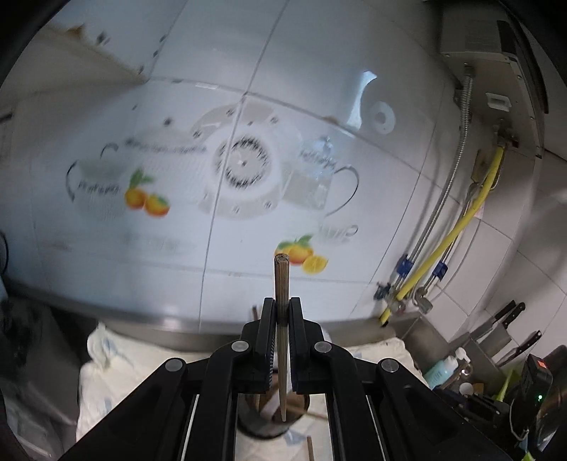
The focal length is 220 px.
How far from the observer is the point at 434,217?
1.129 feet

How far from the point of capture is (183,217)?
262mm

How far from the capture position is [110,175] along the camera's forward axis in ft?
0.66

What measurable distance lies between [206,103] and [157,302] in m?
0.31

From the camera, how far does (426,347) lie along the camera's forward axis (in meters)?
0.53

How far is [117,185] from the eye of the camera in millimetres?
210

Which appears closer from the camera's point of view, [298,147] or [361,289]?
[298,147]

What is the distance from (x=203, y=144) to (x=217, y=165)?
0.03m

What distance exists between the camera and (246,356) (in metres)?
0.08

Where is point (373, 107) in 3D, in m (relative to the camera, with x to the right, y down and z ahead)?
(0.133, -0.206, 0.256)

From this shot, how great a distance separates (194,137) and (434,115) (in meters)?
0.41

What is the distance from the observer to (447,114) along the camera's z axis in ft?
0.95

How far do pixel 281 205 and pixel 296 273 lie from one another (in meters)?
0.13

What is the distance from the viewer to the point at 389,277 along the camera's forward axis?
456 millimetres

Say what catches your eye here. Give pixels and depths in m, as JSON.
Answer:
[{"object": "wooden chopstick", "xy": [281, 284], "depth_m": 0.109}, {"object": "dark utensil cup", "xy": [262, 422], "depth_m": 0.234}]

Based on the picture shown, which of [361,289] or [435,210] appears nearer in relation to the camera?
[435,210]

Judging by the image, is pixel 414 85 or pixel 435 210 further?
pixel 435 210

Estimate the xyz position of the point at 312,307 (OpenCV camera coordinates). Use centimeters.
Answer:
(5.6, 12.3, 42.5)
